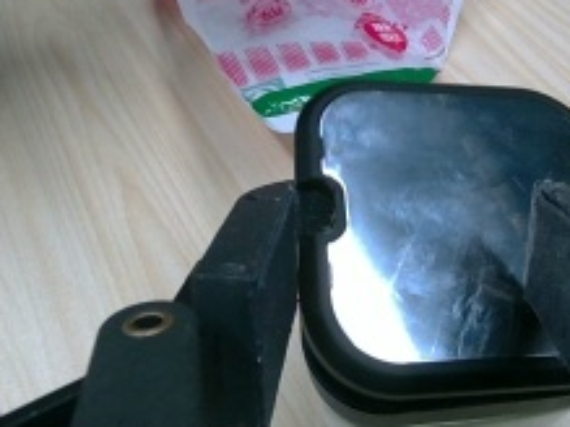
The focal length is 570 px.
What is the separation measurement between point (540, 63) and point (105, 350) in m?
0.26

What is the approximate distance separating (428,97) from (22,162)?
7.24 inches

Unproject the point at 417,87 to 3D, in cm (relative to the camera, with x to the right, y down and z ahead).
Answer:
(3.6, -3.4, 14.8)

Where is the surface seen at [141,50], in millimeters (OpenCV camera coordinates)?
(-68, -80, 286)

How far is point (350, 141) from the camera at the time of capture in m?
0.14

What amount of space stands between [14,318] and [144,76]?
0.12m

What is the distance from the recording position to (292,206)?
0.10 metres

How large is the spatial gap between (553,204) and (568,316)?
0.02m

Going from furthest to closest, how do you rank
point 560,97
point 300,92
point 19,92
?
point 19,92, point 560,97, point 300,92

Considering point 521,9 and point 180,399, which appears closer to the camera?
point 180,399

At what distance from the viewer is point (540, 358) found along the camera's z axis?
0.10 meters

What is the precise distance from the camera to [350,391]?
0.11m

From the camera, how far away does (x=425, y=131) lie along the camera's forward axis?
0.14 metres

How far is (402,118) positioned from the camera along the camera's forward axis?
14.2 centimetres

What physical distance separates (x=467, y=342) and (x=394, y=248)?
2.5 cm

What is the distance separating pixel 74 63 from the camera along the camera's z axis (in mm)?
284

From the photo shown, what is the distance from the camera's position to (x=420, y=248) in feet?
0.41

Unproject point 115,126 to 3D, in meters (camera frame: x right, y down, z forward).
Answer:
(-0.073, -0.039, 0.262)

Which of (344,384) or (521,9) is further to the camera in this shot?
(521,9)

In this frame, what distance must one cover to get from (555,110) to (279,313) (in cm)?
9.9

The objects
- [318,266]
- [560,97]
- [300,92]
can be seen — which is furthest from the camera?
[560,97]

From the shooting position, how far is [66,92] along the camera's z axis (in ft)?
0.90

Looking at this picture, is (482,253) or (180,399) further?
(482,253)
